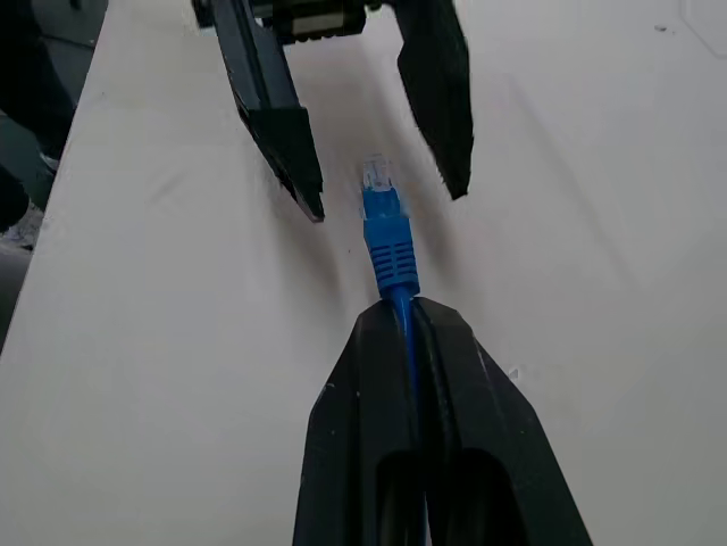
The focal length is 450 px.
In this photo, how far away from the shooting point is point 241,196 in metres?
0.191

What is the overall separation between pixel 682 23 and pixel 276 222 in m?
0.321

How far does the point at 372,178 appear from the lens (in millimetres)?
118

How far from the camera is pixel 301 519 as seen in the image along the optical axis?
0.055 m

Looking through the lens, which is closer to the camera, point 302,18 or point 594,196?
point 302,18

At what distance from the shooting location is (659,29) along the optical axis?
29.9cm

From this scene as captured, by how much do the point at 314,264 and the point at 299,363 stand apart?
4.1 cm

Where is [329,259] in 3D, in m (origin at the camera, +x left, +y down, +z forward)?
(0.011, -0.005, 0.179)

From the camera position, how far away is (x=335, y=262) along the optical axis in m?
0.179

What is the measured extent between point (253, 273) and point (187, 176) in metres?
0.058

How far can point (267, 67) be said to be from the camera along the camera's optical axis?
12.4cm

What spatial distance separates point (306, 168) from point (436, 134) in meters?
0.046

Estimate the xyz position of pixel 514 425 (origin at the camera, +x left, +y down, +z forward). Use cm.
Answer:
(-2.2, 2.2, 6.3)

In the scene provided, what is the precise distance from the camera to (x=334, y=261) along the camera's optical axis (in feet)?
0.588

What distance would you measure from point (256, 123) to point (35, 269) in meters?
0.112

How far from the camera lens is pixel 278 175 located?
132mm

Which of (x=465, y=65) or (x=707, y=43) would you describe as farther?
(x=707, y=43)

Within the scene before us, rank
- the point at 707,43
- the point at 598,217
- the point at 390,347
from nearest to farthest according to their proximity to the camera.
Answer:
the point at 390,347 < the point at 598,217 < the point at 707,43

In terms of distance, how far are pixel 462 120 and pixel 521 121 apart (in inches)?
4.52

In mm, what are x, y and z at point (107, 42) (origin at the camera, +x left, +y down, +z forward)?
(133, -122, 236)

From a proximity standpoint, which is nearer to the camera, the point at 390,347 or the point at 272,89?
the point at 390,347

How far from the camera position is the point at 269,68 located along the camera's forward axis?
125 mm

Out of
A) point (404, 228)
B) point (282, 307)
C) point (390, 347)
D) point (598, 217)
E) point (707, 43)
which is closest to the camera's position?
point (390, 347)
